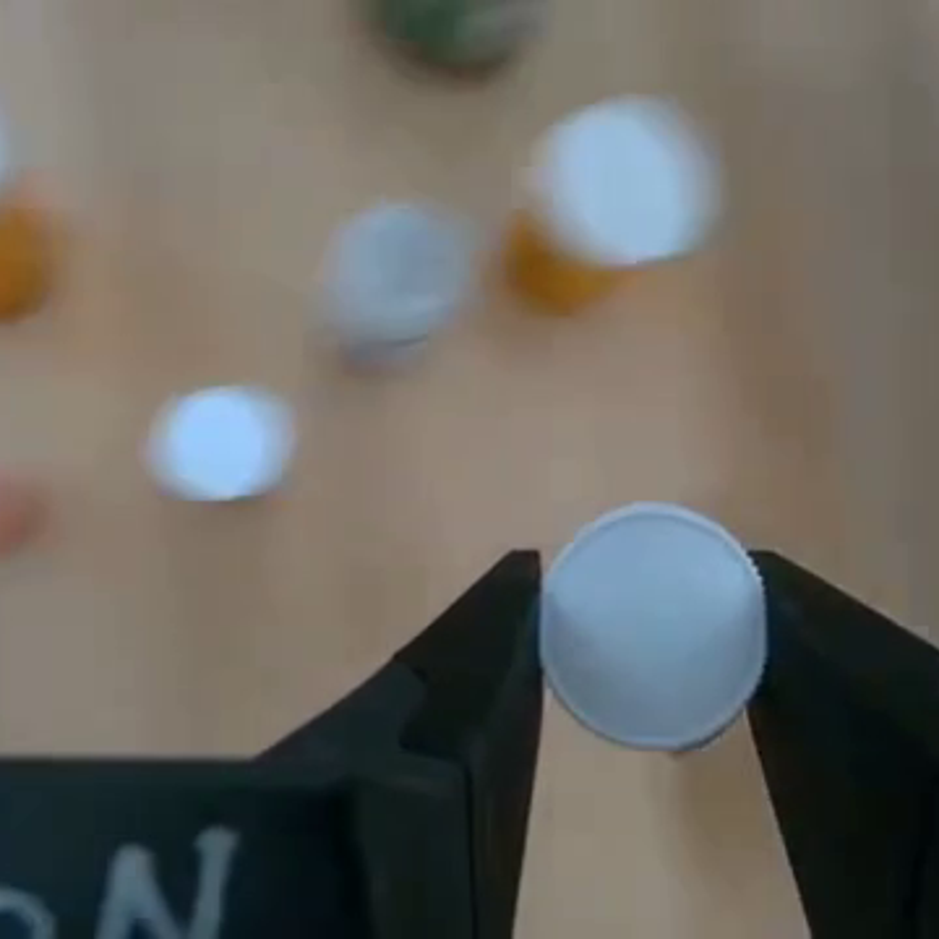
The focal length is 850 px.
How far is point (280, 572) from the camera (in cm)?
25.0
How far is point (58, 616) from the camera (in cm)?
23.0
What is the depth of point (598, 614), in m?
0.094
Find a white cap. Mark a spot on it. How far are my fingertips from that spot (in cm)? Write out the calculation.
Where the fingertips would meet: pixel (632, 616), depth ≈ 10.9 cm
White cap: pixel (653, 609), depth ≈ 9.4 cm
Forward = object depth - fingertip depth = 9.4 - 10.9 = -1.5 cm
Right of the fingertips ≈ 0.1 cm
Down from the fingertips ≈ -0.3 cm
Distance = √(forward² + right² + down²) = √((-1.5)² + 0.1² + (-0.3)²) = 1.5 cm
